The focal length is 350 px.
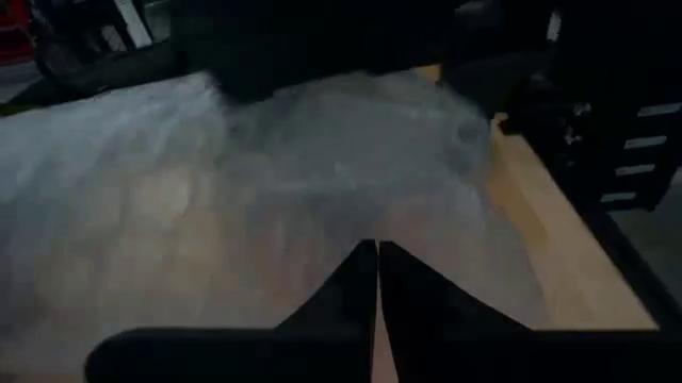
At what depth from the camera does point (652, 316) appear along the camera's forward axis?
0.22m

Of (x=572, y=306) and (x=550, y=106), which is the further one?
(x=550, y=106)

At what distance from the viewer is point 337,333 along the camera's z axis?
0.04m

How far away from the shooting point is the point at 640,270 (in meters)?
0.24

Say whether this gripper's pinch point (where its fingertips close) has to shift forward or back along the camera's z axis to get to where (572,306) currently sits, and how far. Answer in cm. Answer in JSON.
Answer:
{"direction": "forward", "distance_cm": 12.1}

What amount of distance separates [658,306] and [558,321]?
0.06 metres

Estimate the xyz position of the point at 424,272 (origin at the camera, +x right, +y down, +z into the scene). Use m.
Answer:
(0.019, 0.018, 0.080)

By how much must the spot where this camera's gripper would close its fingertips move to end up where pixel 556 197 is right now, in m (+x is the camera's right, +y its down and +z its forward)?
(0.182, -0.016, 0.200)

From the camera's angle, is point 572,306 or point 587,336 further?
point 572,306

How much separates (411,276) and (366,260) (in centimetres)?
1.4

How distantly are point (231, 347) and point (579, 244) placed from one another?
306 millimetres

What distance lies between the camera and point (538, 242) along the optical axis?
276 millimetres

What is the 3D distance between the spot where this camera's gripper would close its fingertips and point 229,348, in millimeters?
79

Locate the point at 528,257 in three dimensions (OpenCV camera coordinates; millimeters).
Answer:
(142, 49, 264)

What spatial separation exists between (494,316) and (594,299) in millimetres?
229

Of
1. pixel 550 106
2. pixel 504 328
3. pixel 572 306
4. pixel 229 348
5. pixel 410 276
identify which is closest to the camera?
pixel 229 348

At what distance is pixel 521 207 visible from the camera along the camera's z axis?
0.31 metres

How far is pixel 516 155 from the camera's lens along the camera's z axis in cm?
36.3

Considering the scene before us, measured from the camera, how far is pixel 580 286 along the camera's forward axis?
241mm

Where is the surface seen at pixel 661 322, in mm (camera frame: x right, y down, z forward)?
(199, 81, 214)

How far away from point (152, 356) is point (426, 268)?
0.06m

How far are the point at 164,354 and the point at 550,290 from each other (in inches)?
10.62

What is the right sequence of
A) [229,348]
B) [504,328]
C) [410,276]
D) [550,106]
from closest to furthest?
[229,348] → [504,328] → [410,276] → [550,106]

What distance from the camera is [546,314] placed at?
228 mm

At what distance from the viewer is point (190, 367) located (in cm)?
3.5

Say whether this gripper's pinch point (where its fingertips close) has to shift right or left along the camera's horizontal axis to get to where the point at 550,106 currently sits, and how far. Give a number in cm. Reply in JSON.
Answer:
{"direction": "right", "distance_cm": 23.1}
